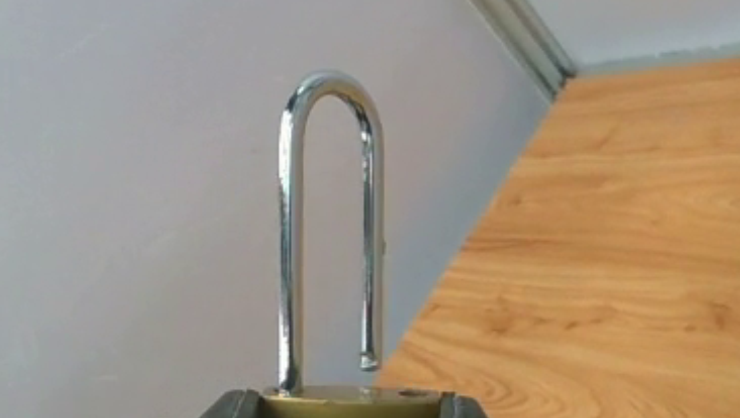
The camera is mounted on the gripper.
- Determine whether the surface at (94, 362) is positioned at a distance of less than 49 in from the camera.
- Yes.
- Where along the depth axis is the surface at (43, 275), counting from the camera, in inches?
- 25.7 in.
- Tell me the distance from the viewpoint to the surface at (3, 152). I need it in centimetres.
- 63.9 cm.
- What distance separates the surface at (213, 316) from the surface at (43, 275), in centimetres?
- 14.2 cm.
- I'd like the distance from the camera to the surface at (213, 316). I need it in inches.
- 28.6 in.
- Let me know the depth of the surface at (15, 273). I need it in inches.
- 25.3 in.
